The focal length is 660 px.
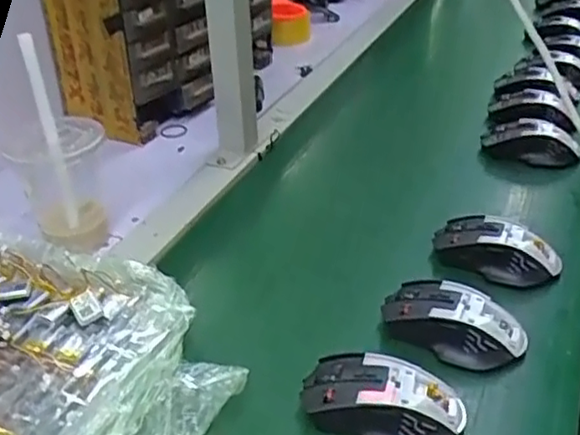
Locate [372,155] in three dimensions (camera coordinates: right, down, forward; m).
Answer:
(0.128, -0.097, 1.033)

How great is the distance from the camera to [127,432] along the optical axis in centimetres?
42.9

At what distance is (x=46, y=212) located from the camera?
26.10 inches

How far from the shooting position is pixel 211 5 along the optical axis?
768 millimetres

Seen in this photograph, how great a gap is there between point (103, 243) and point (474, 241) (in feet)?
1.23

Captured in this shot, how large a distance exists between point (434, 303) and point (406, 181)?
0.49m

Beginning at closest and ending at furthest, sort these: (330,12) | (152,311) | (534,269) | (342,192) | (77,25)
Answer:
(152,311) → (534,269) → (77,25) → (342,192) → (330,12)

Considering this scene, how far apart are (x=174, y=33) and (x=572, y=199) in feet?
1.77

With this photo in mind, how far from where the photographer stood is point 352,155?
3.366 ft

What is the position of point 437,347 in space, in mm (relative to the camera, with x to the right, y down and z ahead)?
(120, 106, 542)

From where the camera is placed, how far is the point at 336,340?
3.126 ft

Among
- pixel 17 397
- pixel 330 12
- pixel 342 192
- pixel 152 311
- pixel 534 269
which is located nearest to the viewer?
pixel 17 397

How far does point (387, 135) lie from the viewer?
1.04m

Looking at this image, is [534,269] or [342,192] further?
[342,192]

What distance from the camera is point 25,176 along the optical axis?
2.122 feet

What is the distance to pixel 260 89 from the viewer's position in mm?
1025

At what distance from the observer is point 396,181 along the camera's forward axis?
101.6cm

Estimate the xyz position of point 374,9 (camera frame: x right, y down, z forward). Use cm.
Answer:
(16.7, -41.1, 130.9)

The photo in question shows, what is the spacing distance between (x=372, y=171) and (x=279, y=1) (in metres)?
0.37

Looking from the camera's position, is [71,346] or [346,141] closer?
[71,346]

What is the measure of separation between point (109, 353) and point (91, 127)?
25.8 cm

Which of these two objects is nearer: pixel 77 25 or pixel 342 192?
pixel 77 25

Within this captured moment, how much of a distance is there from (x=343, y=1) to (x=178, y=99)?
59.8 centimetres
